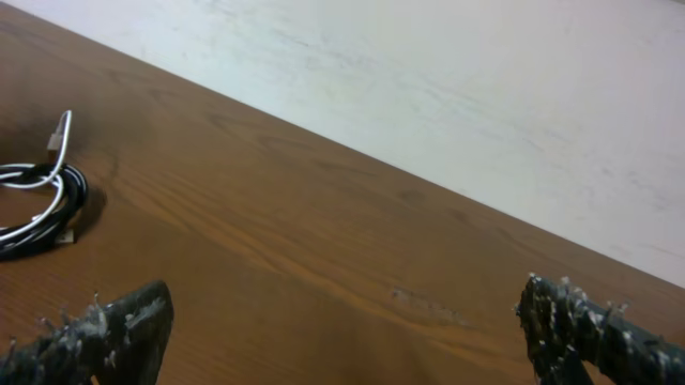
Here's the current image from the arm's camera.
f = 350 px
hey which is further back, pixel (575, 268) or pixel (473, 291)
pixel (575, 268)
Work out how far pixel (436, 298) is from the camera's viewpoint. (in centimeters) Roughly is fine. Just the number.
36
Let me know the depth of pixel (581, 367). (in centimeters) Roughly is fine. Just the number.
8
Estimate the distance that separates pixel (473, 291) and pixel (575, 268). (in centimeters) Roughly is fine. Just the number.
23
